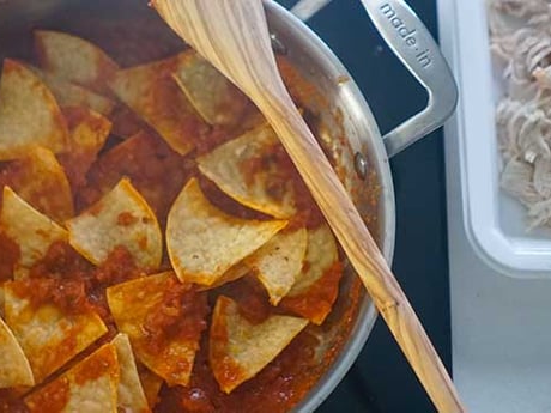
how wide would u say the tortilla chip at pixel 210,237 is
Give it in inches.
roughly 2.2 inches
